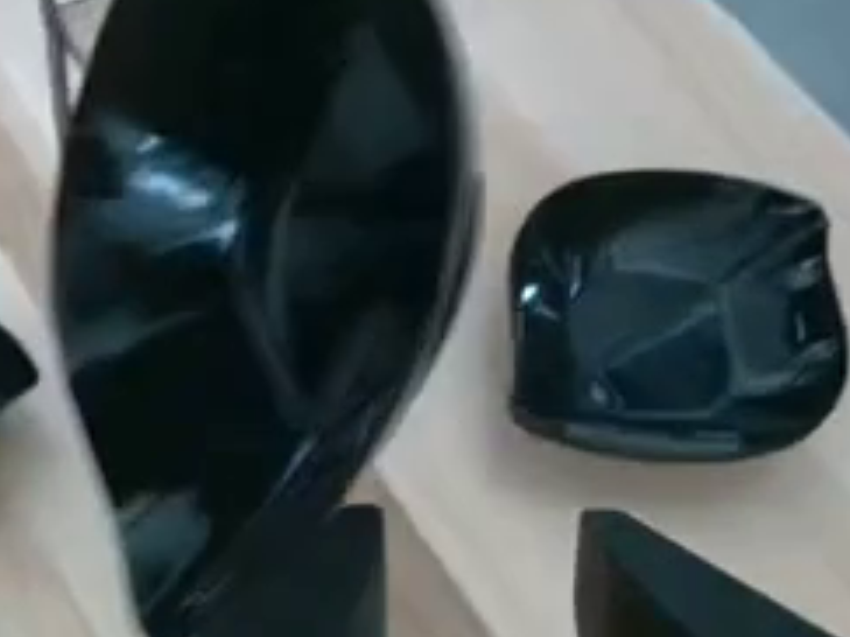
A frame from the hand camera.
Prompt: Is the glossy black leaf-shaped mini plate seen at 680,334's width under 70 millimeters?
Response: no

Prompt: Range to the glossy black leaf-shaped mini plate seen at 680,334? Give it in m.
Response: Roughly 0.288 meters from the viewpoint.

